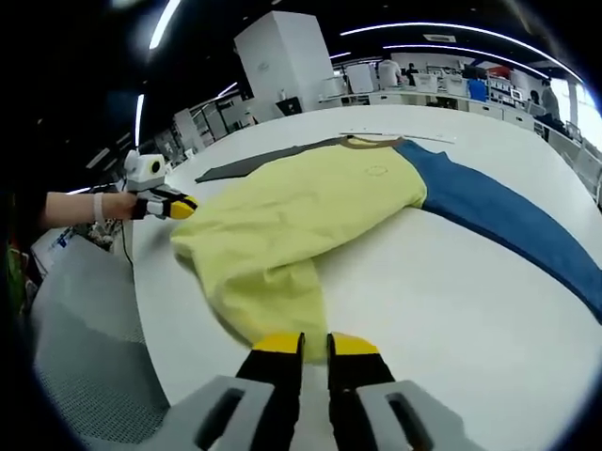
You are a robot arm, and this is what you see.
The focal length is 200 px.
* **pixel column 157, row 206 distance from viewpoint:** 9.9 inches
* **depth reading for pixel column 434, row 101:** 113.7 inches
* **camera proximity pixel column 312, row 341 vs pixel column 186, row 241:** Pixel column 312, row 341
